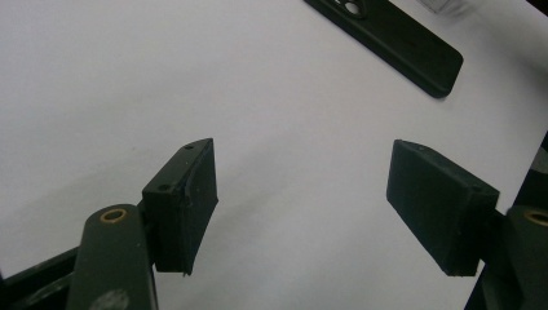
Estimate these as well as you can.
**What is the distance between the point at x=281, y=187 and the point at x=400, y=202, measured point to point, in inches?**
3.0 inches.

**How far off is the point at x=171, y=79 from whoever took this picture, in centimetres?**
17.7 centimetres.

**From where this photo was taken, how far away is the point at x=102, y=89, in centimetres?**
16.0 centimetres.

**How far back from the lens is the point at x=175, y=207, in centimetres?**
6.9 centimetres.

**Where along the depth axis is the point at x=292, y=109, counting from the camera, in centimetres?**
19.3 centimetres.

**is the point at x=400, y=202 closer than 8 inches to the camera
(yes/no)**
Yes.

